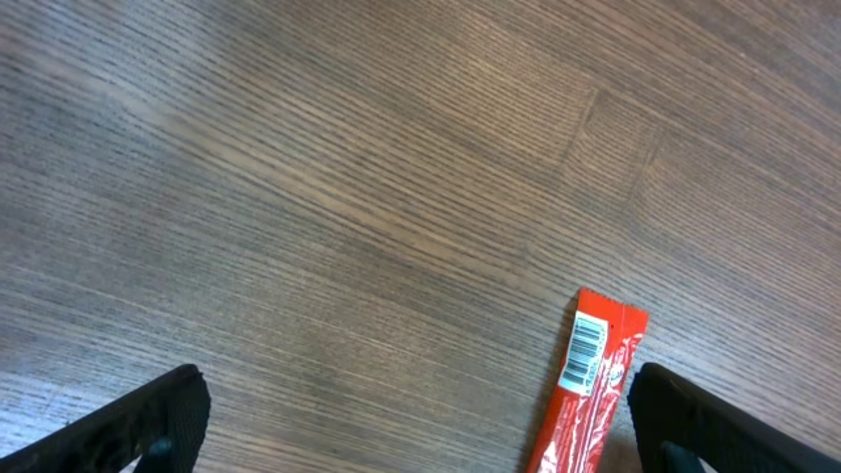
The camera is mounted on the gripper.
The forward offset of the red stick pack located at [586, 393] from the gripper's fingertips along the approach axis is 2.5 inches.
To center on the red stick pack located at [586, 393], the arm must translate right.
